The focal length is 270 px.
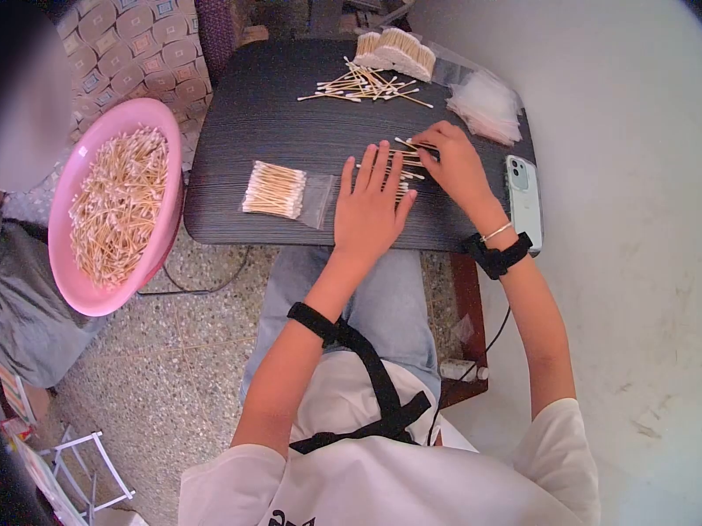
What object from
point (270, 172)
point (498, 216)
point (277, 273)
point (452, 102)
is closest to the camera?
point (498, 216)

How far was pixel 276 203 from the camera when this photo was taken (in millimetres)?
321

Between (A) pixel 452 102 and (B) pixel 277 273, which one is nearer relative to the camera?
(A) pixel 452 102

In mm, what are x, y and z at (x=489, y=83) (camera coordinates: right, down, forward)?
(250, -351, 378)

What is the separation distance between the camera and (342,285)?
309 mm

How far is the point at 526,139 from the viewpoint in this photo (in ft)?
1.310

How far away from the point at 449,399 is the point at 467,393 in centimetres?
5.9

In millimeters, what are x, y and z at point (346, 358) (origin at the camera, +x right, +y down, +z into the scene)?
(-9, 143, 387)

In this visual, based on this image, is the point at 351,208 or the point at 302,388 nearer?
the point at 302,388

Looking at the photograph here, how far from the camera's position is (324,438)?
1.020 feet

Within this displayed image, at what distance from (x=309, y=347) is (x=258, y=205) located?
0.183 meters

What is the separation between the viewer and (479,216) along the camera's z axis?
29.5 cm

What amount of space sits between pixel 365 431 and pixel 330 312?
177 mm

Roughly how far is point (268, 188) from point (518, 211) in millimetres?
381

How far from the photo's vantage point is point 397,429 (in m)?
0.314

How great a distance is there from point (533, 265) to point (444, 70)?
0.382 m

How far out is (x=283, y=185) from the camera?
323 mm

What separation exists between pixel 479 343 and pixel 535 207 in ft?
1.659

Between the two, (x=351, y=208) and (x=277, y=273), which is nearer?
(x=351, y=208)

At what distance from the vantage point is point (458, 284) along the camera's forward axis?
84.6 centimetres

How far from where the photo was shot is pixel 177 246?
77.4 cm

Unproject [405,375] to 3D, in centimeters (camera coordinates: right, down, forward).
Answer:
(8.2, 17.4, 38.3)

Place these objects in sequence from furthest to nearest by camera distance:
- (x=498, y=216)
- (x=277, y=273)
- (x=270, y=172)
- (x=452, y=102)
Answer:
1. (x=277, y=273)
2. (x=452, y=102)
3. (x=270, y=172)
4. (x=498, y=216)
